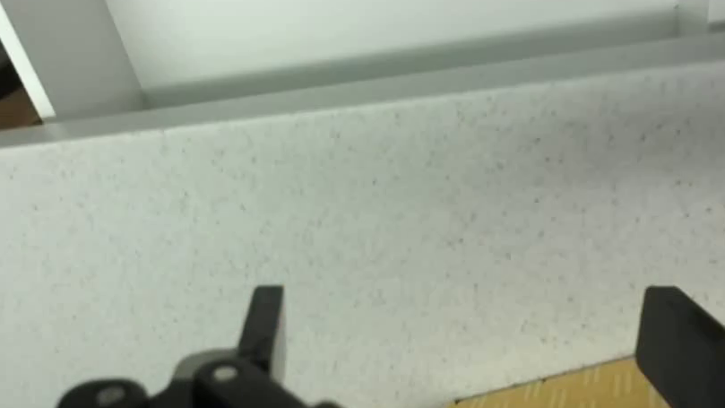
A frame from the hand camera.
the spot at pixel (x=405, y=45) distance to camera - 43 cm.
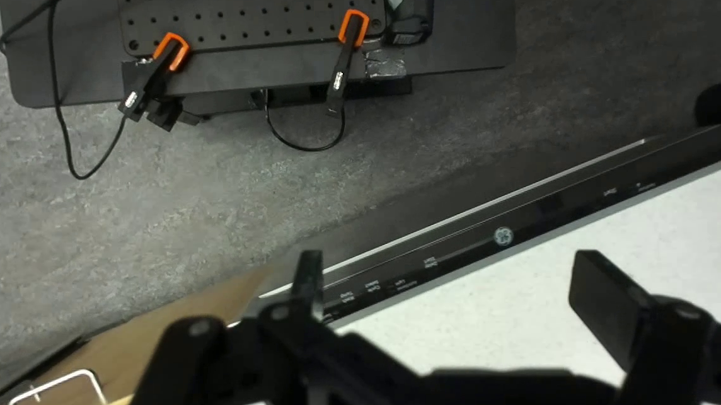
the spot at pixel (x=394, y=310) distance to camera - 45 cm.
